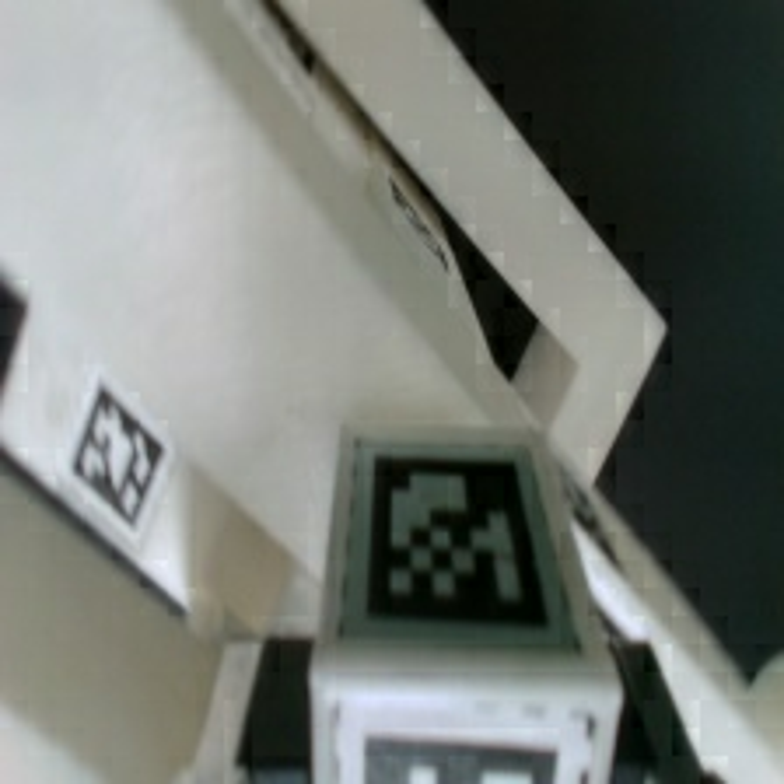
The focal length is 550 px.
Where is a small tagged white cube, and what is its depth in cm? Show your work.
Pixel: (460, 642)
Edges: (327, 605), (589, 605)
Span in the image = 589 - 327 = 262 px
Actual span ~ 3.1 cm
Depth = focal length * actual span / span in the image = 550 * 3.1 / 262 = 6.5 cm
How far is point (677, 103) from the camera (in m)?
0.181
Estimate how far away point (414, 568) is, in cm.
6.8
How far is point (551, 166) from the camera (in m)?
0.180
